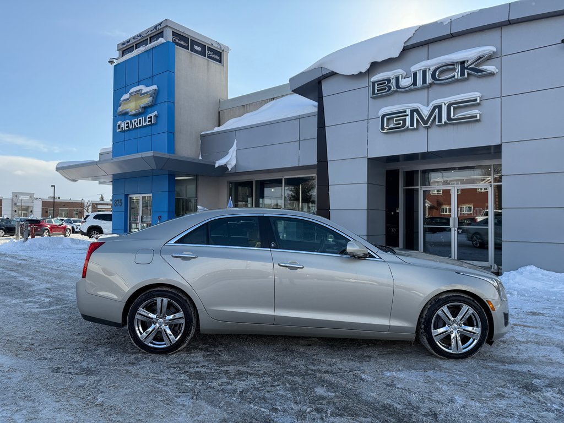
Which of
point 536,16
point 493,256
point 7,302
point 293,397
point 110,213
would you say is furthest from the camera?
point 110,213

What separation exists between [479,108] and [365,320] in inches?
275

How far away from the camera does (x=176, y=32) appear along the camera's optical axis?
17.3 metres

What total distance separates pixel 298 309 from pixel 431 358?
1469 millimetres

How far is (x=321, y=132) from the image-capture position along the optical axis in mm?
11719

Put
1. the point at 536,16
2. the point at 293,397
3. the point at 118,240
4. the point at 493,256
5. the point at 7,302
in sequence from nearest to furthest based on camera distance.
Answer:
the point at 293,397 → the point at 118,240 → the point at 7,302 → the point at 536,16 → the point at 493,256

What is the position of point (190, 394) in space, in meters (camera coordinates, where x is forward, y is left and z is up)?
(3.36, 0.75, -1.51)

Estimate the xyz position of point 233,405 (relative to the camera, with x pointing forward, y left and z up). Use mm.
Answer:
(3178, 377, -1516)

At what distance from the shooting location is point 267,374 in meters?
3.78

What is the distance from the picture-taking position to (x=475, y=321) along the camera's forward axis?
418 centimetres

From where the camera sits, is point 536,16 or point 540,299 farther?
point 536,16

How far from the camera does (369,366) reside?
398 cm

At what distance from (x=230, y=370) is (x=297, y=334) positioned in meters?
0.79

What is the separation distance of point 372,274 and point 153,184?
1449 centimetres

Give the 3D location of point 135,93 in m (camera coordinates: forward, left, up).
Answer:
(17.92, 6.48, 5.22)

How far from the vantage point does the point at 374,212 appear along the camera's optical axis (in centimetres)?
1123

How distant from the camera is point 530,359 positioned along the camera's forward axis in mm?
4207

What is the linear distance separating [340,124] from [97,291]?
8.51 m

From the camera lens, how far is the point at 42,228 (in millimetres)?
29156

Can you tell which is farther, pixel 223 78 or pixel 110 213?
pixel 110 213

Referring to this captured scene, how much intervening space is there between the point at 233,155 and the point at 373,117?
6371mm

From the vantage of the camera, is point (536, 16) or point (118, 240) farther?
point (536, 16)

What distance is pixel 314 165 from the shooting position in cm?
1340
